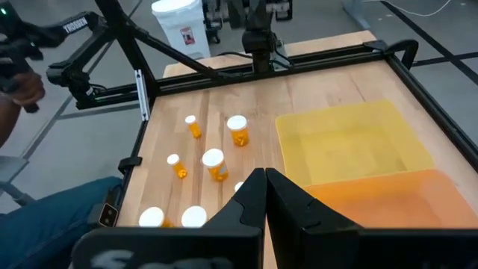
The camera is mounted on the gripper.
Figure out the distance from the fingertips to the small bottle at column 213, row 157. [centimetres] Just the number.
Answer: 39.8
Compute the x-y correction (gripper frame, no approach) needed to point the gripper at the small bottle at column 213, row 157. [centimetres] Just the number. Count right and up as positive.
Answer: -6.7, -16.2
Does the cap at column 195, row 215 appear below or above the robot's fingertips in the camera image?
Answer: below
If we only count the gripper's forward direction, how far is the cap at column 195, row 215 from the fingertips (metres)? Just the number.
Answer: 0.250
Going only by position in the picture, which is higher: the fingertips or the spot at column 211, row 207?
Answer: the fingertips
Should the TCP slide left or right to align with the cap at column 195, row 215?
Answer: left
